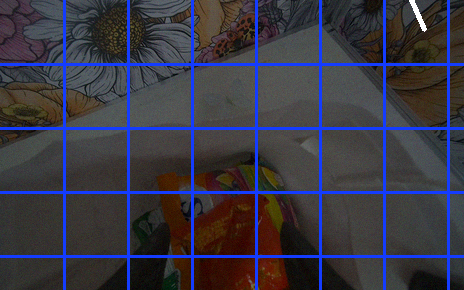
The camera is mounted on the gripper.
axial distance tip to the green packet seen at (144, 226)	46 millimetres
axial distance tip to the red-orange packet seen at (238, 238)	14 millimetres
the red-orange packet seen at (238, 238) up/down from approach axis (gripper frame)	Down 26 millimetres
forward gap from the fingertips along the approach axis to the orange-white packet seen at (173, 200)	44 millimetres
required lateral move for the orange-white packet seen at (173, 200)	Left
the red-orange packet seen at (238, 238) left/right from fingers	Right 10 millimetres
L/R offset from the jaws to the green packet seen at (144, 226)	Left 78 millimetres
